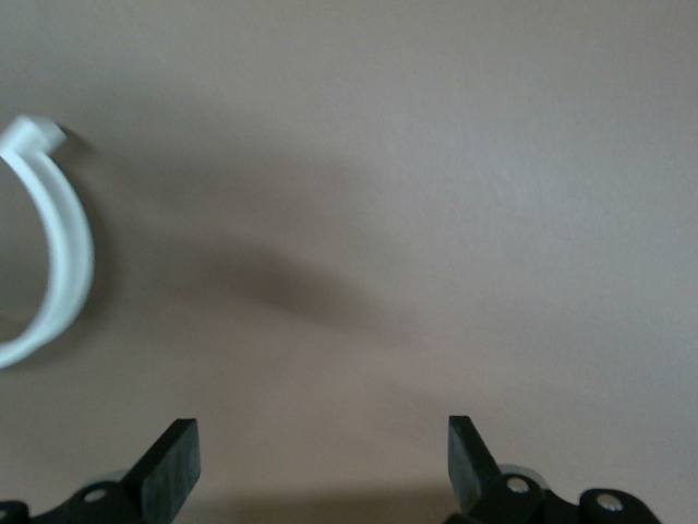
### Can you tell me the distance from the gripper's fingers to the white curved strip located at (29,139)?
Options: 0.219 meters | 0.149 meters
0.219 meters

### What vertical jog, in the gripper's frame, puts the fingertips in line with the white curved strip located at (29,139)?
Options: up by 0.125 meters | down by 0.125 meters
up by 0.125 meters

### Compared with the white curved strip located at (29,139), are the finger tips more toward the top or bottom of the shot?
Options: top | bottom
bottom

